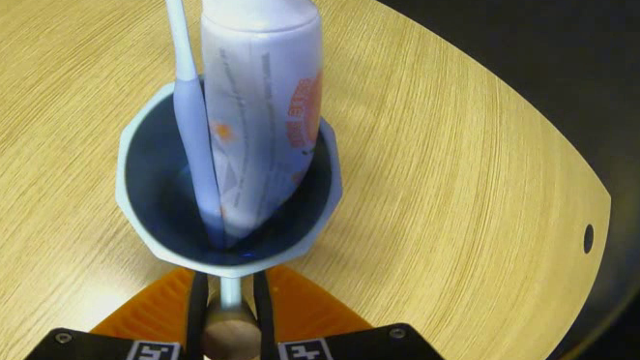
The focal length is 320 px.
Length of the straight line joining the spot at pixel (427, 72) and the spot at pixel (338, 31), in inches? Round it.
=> 4
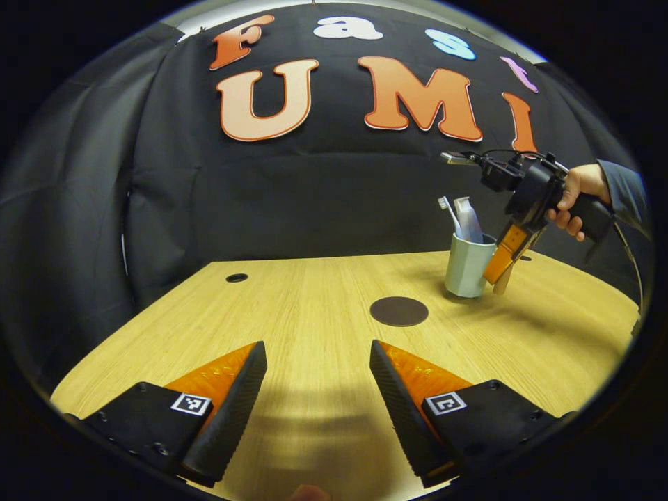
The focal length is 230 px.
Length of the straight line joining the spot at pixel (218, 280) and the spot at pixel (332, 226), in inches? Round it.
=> 14
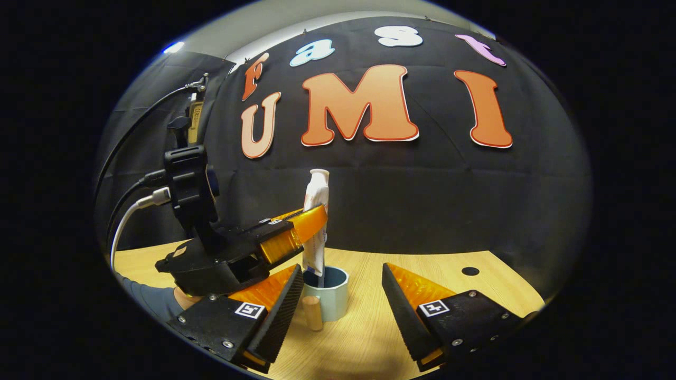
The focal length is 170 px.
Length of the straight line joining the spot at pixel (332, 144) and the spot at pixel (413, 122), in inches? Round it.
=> 10
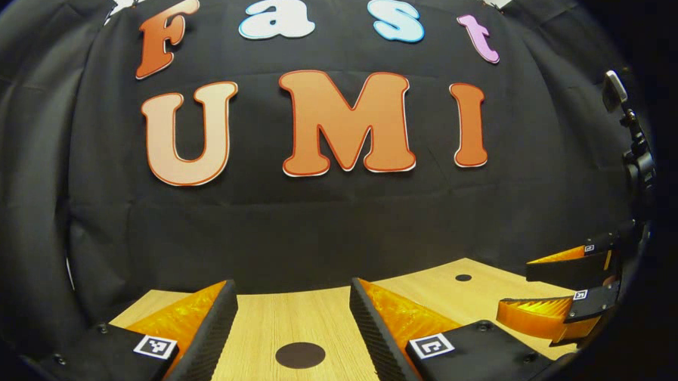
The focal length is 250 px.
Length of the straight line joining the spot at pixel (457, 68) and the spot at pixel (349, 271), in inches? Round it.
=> 30
